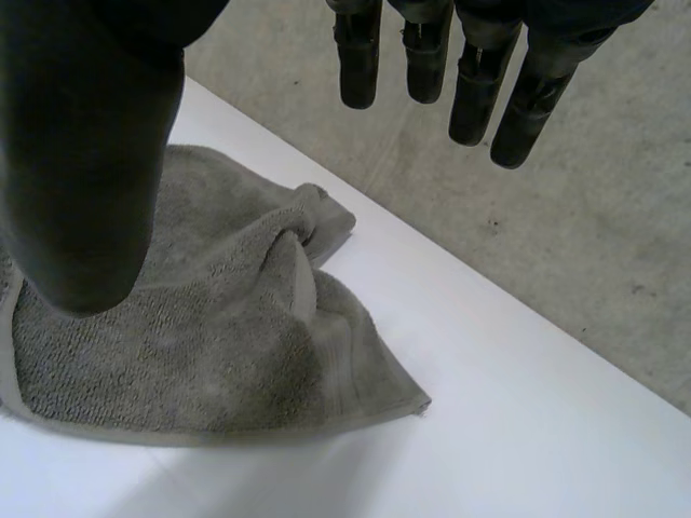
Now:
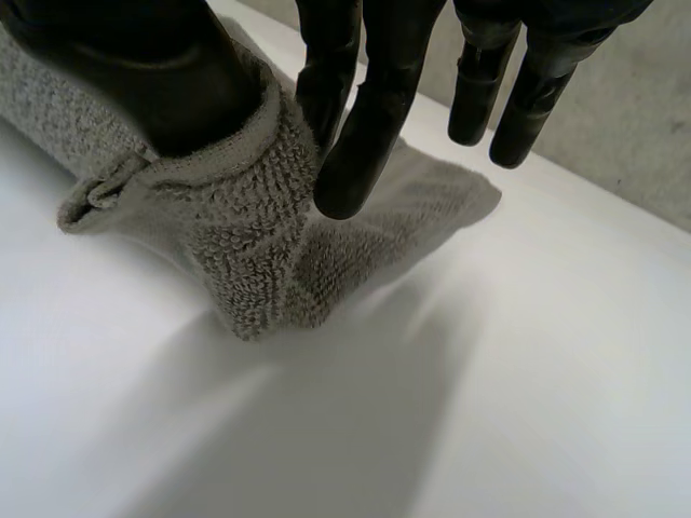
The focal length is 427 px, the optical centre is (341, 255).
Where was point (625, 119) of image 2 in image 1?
[591, 273]
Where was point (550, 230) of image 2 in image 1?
[516, 391]
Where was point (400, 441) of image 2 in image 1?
out of view
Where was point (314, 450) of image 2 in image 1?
out of view
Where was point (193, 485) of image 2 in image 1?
out of view
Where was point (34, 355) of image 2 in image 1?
out of view
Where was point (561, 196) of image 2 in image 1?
[529, 347]
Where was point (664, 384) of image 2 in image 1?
out of view
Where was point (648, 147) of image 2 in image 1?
[611, 302]
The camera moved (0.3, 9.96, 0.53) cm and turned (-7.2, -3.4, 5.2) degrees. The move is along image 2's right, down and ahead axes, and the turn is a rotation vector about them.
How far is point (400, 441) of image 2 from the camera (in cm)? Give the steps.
In image 1: out of view, so can't triangulate
Depth by eye ≈ 25.7 cm
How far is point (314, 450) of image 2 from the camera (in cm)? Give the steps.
In image 1: out of view, so can't triangulate
Depth by eye ≈ 24.1 cm
